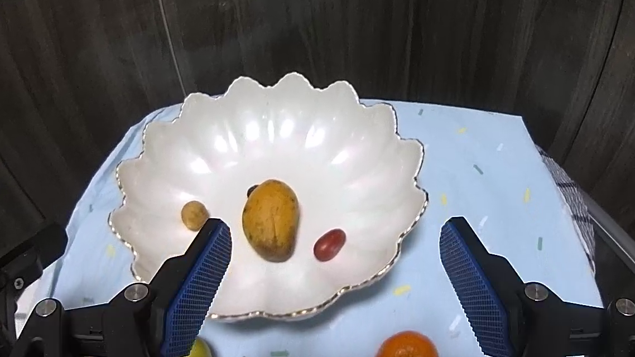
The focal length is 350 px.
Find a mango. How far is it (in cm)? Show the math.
Location: (272, 220)
Edge pixels: (241, 215), (298, 225)
Size in the image = sqrt((298 - 241)^2 + (225 - 215)^2) = 58 px
Physical size ≈ 5.0 cm
Depth = focal length * physical size / size in the image = 350 * 5.0 / 58 = 30.2 cm
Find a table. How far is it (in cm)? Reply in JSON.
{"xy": [486, 192], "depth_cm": 33.5}
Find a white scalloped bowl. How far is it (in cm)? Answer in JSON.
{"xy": [273, 136], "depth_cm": 39.0}
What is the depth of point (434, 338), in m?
0.225
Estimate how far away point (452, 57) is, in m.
0.566
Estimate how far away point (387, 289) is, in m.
0.263
